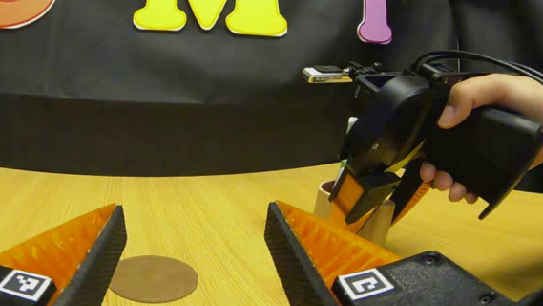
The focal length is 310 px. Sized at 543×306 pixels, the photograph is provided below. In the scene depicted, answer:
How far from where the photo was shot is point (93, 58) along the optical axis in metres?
0.47

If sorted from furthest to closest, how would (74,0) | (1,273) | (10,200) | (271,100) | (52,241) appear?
1. (271,100)
2. (74,0)
3. (10,200)
4. (52,241)
5. (1,273)

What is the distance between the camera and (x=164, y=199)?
0.48 metres

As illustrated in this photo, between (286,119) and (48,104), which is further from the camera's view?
(286,119)

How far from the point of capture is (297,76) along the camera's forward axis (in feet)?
2.20

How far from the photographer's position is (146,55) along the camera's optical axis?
52.0 cm

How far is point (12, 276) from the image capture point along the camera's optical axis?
0.06m

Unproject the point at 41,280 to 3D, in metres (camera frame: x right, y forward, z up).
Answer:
(-0.062, 0.065, -0.049)

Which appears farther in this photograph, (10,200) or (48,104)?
(48,104)

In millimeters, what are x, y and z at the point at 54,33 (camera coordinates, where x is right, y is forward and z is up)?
(-398, 419, 235)

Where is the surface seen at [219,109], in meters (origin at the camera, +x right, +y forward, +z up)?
(-0.106, 0.620, 0.102)

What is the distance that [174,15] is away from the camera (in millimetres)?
527

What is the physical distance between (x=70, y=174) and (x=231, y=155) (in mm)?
341

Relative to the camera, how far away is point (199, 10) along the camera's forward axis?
21.44 inches

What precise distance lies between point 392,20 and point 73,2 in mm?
806

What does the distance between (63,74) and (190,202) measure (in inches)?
13.86

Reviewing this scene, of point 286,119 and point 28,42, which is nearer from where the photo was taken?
point 28,42

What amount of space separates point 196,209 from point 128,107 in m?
0.26

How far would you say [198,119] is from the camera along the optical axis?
603 mm

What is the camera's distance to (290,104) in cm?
68.8

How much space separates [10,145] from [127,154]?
0.797 ft

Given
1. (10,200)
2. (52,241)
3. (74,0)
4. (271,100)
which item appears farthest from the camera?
(271,100)

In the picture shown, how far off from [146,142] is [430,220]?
0.54 m
